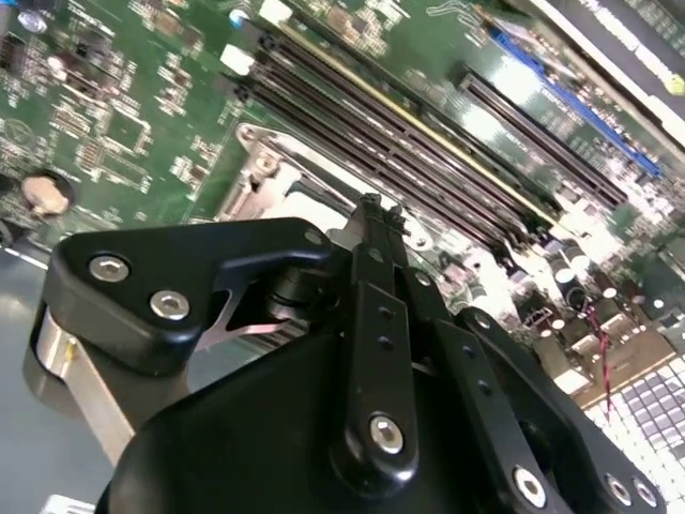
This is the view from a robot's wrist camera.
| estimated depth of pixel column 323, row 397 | 73mm. |
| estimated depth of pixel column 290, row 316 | 110mm. |
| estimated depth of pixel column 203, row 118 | 176mm. |
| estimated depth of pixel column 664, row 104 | 99mm. |
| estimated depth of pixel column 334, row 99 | 167mm. |
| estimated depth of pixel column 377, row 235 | 134mm. |
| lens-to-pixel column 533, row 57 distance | 138mm. |
